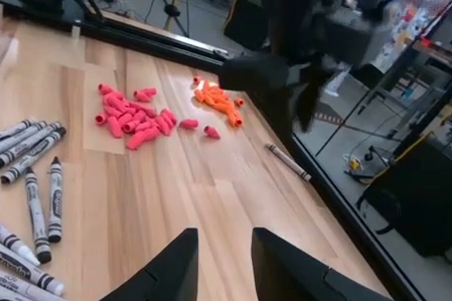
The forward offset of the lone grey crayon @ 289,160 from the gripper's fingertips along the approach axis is 337 millimetres.
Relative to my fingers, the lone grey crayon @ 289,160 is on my right.
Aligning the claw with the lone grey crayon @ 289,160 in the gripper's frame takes 115 millimetres right and 74 millimetres down.
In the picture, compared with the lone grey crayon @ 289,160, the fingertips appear lower.
